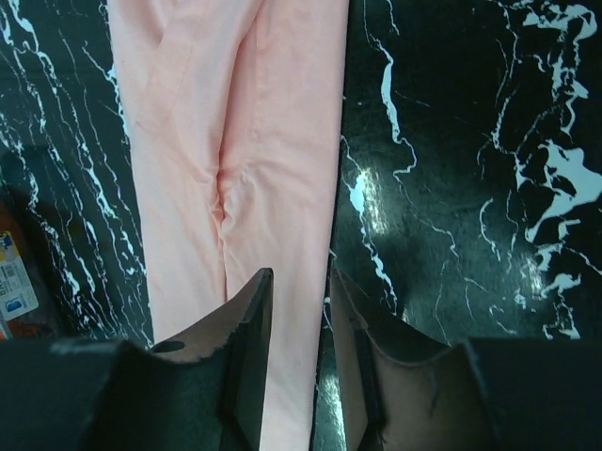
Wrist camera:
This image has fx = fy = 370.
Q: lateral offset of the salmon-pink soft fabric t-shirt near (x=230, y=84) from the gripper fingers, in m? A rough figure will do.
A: To line the gripper up with the salmon-pink soft fabric t-shirt near (x=230, y=84), it needs to move 0.05 meters left.
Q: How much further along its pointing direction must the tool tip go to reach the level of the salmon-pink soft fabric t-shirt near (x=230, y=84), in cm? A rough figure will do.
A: The salmon-pink soft fabric t-shirt near (x=230, y=84) lies ahead of the gripper tips, along the gripper axis, by 19 centimeters.
